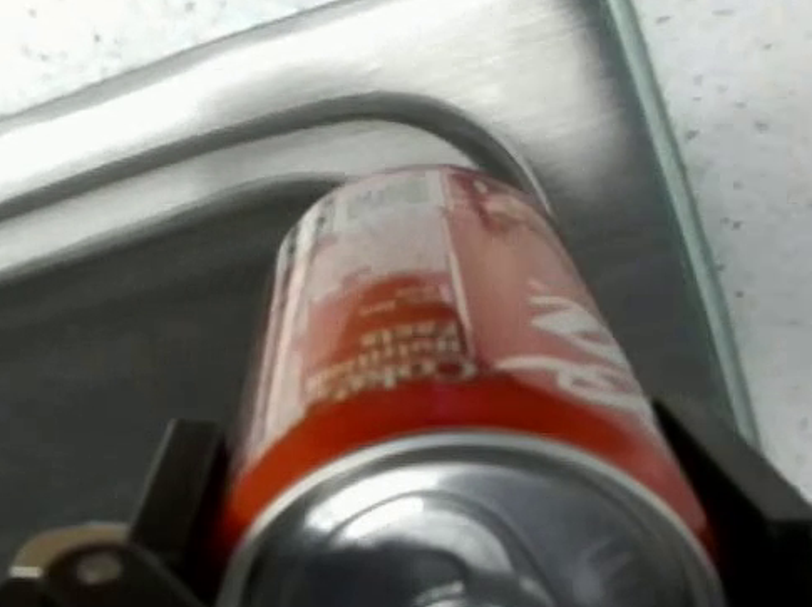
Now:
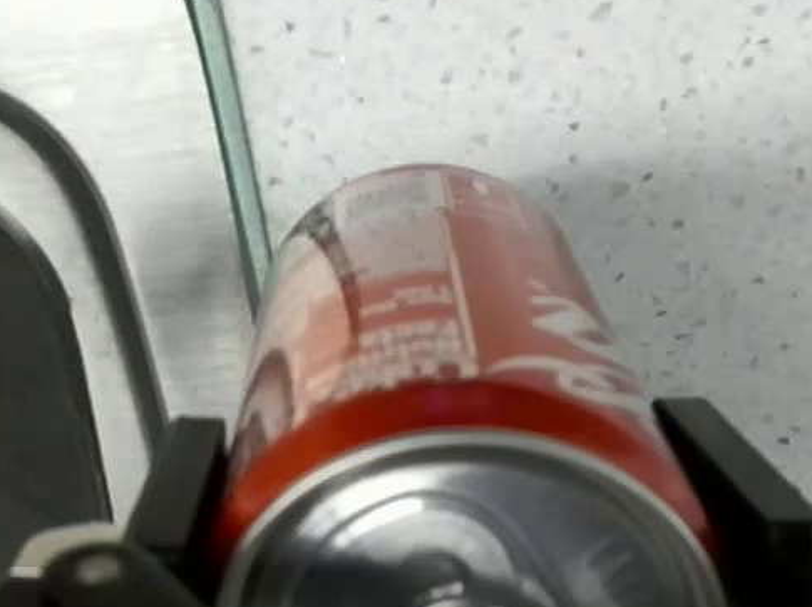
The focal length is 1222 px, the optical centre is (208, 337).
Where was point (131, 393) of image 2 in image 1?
hidden
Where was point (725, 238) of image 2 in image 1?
out of view
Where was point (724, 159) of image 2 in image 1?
out of view
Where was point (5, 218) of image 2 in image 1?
hidden
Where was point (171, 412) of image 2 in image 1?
hidden
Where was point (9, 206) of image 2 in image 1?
hidden
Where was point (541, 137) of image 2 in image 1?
out of view
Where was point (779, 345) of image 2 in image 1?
out of view
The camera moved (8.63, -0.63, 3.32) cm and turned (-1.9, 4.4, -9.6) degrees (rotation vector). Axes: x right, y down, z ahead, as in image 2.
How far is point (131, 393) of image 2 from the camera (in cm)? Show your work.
Same point in image 1: hidden, so can't triangulate
Depth by eye: about 28.9 cm
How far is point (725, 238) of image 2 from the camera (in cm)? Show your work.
Same point in image 1: out of view, so can't triangulate
Depth by eye: about 25.6 cm
